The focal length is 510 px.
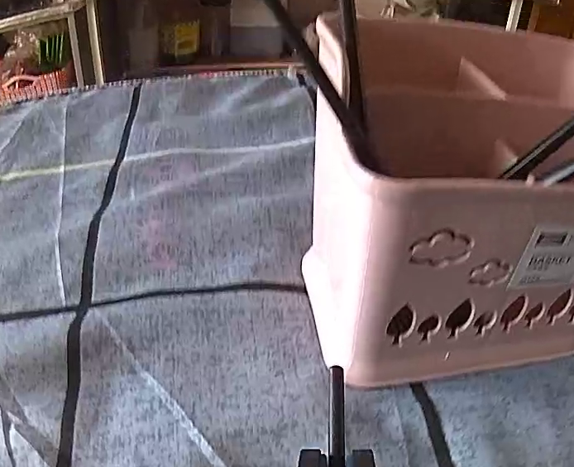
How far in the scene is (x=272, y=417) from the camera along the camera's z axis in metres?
0.208

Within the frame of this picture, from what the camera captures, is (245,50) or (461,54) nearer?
(461,54)

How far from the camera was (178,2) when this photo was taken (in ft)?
4.426

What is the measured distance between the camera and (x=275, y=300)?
26.4 cm

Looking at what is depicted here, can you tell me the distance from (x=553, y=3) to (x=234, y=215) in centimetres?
119.7

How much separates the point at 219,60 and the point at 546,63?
1.337 meters

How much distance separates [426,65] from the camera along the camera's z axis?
9.01 inches

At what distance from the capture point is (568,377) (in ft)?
0.742

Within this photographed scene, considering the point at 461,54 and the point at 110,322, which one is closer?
the point at 461,54

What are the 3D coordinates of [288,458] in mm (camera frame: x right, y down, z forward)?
(-1, 91, 194)

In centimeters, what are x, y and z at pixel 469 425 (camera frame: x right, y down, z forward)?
(8.2, 8.4, 20.6)

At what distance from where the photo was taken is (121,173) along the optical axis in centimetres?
36.2

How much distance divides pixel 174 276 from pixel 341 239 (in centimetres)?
11.2

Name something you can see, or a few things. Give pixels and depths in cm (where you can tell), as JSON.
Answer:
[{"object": "black chopstick", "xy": [337, 406]}, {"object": "pink divided basket", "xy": [478, 251], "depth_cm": 18.6}, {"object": "blue-grey cloth", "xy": [15, 334], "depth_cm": 24.4}]

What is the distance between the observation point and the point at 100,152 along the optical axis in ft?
1.275

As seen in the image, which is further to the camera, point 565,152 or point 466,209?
point 565,152

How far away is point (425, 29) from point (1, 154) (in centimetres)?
36.2

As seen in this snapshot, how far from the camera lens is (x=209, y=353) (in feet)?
0.777
